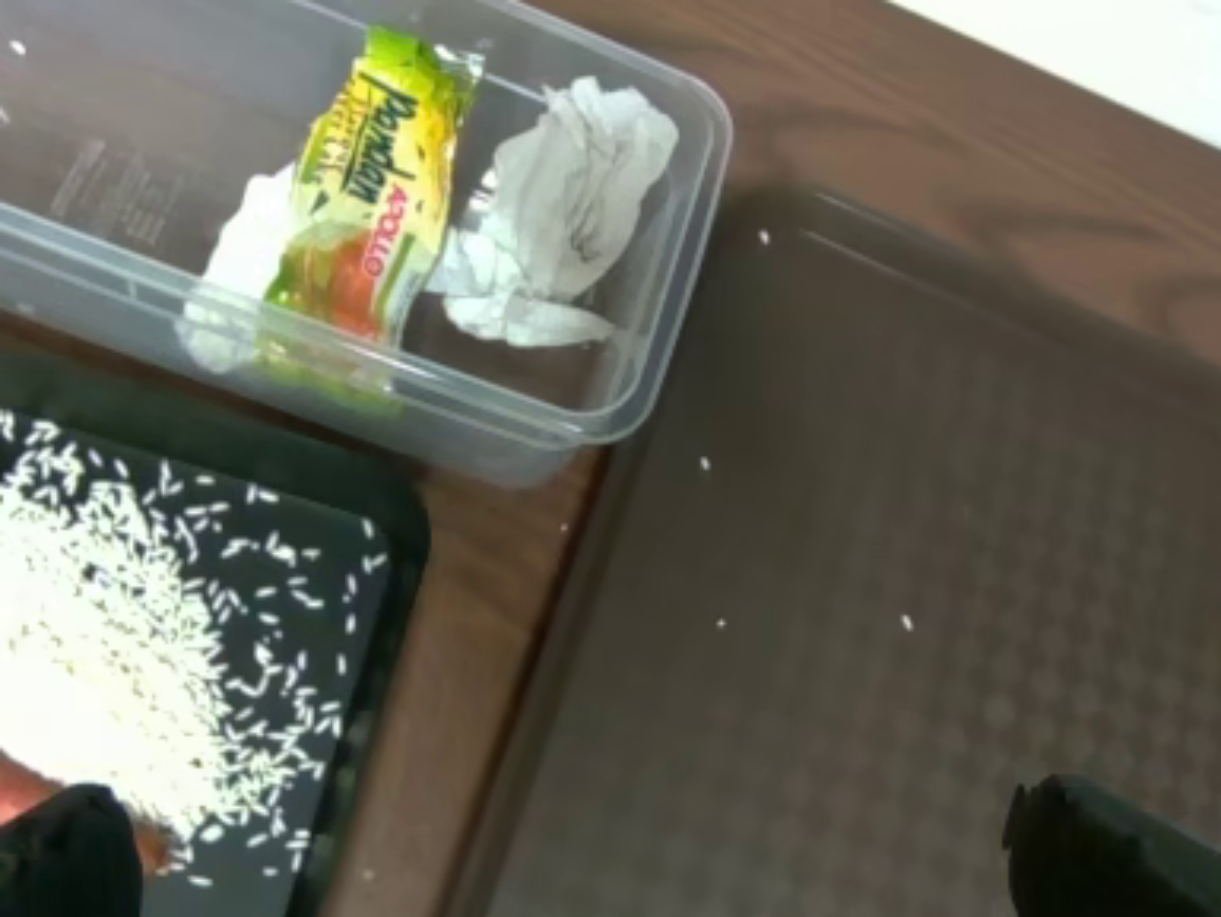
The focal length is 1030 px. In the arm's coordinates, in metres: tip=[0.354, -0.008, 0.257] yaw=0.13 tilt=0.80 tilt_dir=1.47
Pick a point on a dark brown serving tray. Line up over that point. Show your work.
Dark brown serving tray: at (943, 585)
Going straight down, the gripper lands at: (374, 819)
Gap right in the image ≈ 0.215 m
Gap up in the image ≈ 0.089 m
Image right, in the arm's axes = (cos(yaw), sin(yaw)) = (cos(0.13), sin(0.13)) = (0.992, 0.130)
Image up, in the arm's axes = (-sin(yaw), cos(yaw)) = (-0.130, 0.992)
Move = gap right × image right + gap up × image up = 0.215 × (0.992, 0.130) + 0.089 × (-0.130, 0.992) = (0.202, 0.116) m
New position = tip + move = (0.354, -0.008) + (0.202, 0.116) = (0.556, 0.108) m
Length of the move = √(0.202² + 0.116²) = 0.233 m
Lined up before the move (within 0.02 m)? 0.233 ≥ 0.02, so no
